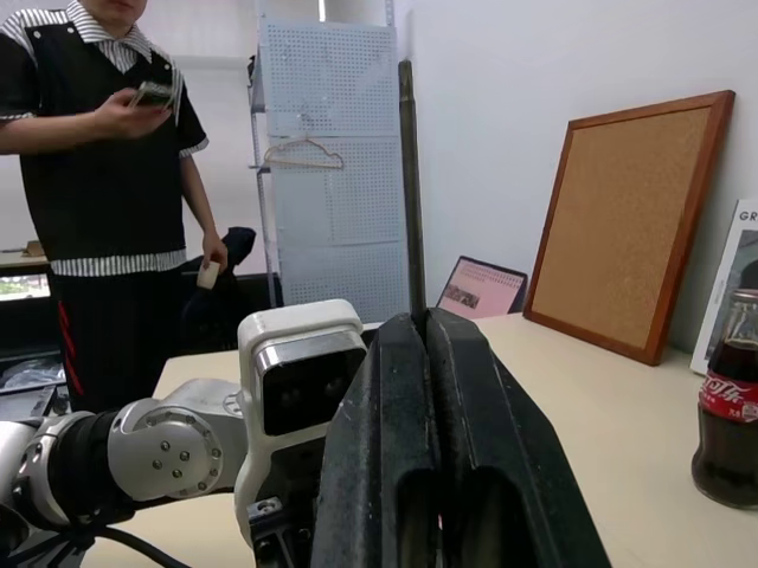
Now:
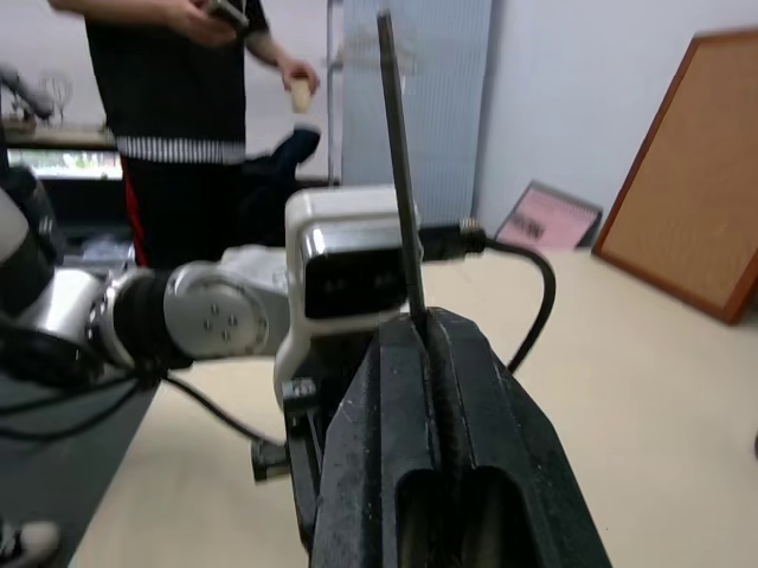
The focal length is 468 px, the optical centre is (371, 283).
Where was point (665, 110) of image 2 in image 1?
[560, 184]
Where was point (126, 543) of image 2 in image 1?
out of view
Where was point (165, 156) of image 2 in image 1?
[97, 271]
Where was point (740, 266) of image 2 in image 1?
[649, 311]
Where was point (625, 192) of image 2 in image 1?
[542, 257]
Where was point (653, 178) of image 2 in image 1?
[562, 242]
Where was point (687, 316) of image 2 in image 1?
[616, 363]
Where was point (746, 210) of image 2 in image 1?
[642, 261]
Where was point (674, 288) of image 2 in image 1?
[600, 338]
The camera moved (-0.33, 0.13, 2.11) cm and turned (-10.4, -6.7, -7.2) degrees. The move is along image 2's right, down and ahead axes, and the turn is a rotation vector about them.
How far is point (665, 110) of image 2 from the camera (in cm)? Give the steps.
Match in image 1: (560, 184)
Lens distortion: small
Without the rotation = (560, 184) rotated by (10.4, 6.7, 7.2) degrees = (658, 113)
Shift in x = 658 - 665 = -7 px, too small to triangulate
Estimated depth: about 74.4 cm
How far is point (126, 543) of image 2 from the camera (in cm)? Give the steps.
Match in image 1: out of view, so can't triangulate
Estimated depth: about 26.9 cm
